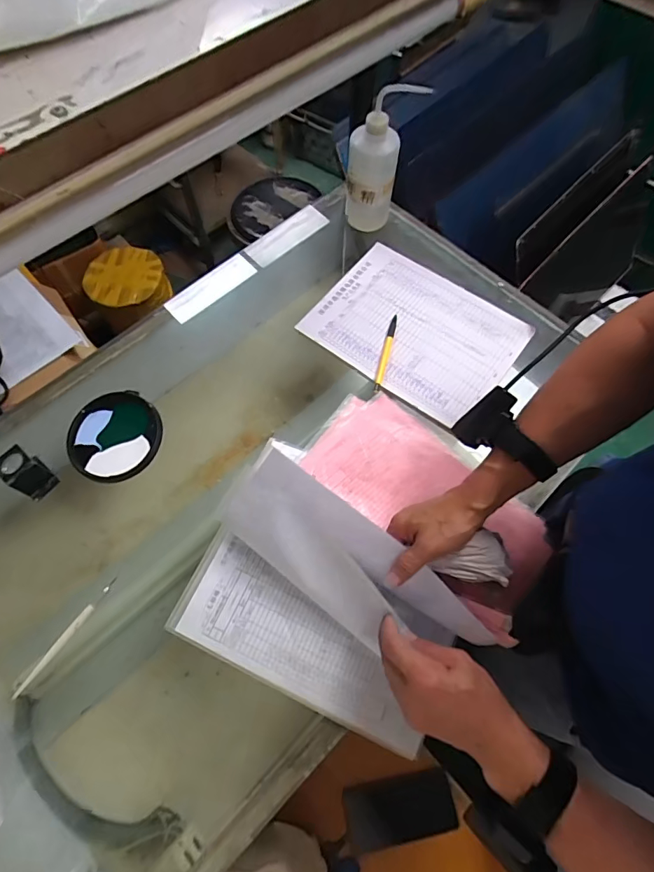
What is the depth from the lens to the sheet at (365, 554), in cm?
48.8
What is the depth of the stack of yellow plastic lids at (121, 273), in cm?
136.1
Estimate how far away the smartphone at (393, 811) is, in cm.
68.9
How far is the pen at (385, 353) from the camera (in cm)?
65.1
